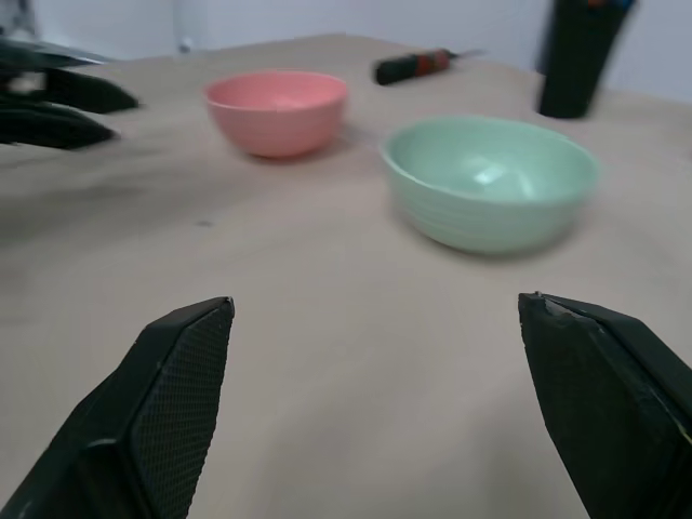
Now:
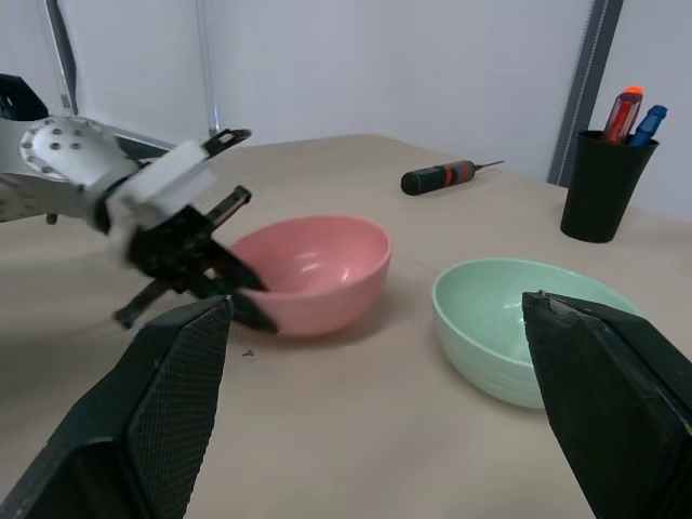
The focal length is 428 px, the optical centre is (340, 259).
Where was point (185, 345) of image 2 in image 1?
on the gripper
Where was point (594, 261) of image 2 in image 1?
[564, 134]
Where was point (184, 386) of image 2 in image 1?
on the gripper
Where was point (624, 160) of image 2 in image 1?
[600, 23]
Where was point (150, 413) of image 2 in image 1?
on the gripper
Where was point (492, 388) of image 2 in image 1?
[443, 235]
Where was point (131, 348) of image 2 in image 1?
on the gripper
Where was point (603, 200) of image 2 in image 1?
[577, 71]
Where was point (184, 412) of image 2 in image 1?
on the gripper
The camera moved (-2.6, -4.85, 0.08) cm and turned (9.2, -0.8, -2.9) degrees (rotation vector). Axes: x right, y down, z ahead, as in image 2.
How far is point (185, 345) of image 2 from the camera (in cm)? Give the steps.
Same point in image 1: it moves with the camera, so can't triangulate
Depth ≈ 7.3 cm
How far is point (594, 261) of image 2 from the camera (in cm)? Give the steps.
Same point in image 1: (564, 134)
Lens distortion: small
Without the rotation = (564, 134) rotated by (-9.2, 0.8, 2.9) degrees = (569, 216)
Shift in y = 216 - 261 = -45 px
Pixels from centre = 216 - 259 = -43 px
Depth = (focal length · move down - pixels from centre · move ahead) / shift = (428 · (-4.85) - (-43) · 0.08) / (-45) = (-2075.8 - (-3.44)) / (-45) = -2072.36 / (-45) = 46.1 cm
